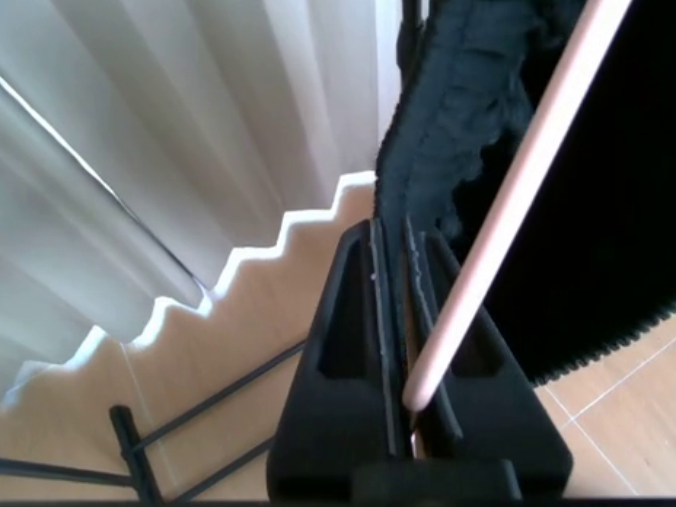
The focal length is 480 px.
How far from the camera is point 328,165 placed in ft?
4.287

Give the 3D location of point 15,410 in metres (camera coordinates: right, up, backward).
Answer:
(-0.853, -0.415, -1.271)

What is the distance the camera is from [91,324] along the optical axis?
1.236 m

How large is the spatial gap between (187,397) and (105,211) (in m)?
0.512

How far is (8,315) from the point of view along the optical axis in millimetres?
1041

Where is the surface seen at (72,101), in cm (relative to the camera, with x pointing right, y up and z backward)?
(-44.3, 25.4, -80.4)

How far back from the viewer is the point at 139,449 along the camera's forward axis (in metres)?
1.151

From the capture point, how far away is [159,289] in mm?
1279

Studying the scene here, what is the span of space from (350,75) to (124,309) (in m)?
0.818

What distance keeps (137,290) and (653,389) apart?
127.3cm

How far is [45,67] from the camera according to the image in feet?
2.439

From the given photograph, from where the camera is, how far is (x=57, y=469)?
823mm

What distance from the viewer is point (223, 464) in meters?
1.121

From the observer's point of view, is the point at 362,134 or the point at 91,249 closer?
the point at 91,249

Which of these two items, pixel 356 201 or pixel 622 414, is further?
pixel 356 201

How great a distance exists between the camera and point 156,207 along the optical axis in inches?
42.70

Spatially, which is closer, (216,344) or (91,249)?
(91,249)

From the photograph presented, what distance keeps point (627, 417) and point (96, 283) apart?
1.251 m

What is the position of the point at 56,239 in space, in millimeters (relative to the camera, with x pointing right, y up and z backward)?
(-570, 28, -974)

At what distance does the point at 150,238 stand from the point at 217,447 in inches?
20.73

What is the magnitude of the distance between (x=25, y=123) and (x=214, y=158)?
376mm
